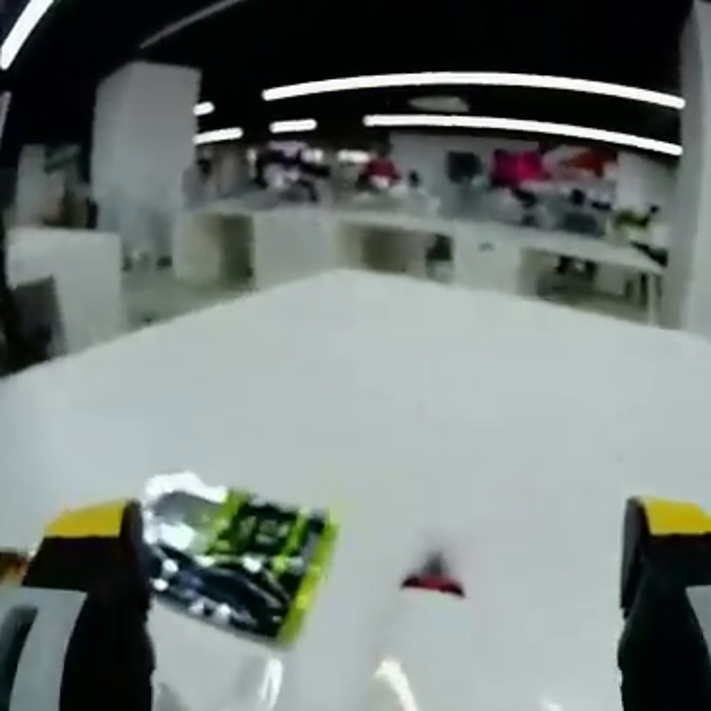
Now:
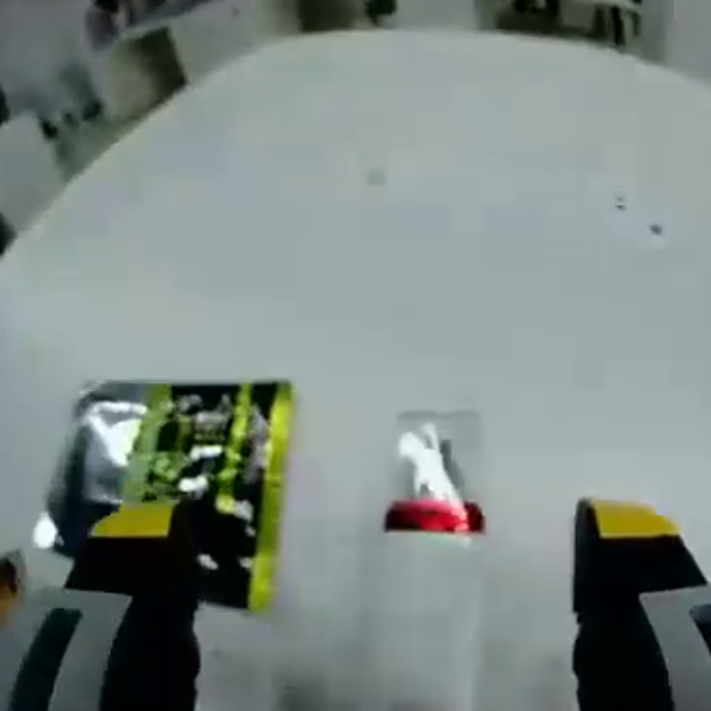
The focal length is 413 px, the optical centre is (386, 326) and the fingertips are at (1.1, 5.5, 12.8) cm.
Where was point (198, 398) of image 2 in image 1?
[262, 515]
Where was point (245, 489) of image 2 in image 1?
[289, 576]
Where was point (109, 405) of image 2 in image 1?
[181, 501]
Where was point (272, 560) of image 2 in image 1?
[300, 621]
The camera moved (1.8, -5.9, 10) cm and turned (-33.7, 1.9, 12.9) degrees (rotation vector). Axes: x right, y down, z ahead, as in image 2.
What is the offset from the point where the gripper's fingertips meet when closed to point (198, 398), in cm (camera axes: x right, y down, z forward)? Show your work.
Same point in image 1: (262, 515)
Lens distortion: too large to triangulate
Depth ≈ 21.3 cm
Right of the camera ≈ -10.6 cm
Down from the camera ≈ 4.0 cm
From the fingertips = (right, down, depth) − fingertips = (-10.6, 4.0, 21.3) − (1.1, 5.5, 12.8) = (-11.7, -1.5, 8.5) cm
If I closed now, would that point be between the fingertips? no
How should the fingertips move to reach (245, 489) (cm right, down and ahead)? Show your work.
Same point in image 1: (289, 576)
Lens distortion: too large to triangulate
Depth ≈ 17.9 cm
Right of the camera ≈ -6.8 cm
Down from the camera ≈ 7.8 cm
From the fingertips = (right, down, depth) − fingertips = (-6.8, 7.8, 17.9) − (1.1, 5.5, 12.8) = (-7.9, 2.3, 5.1) cm
If I closed now, would that point be between the fingertips? no
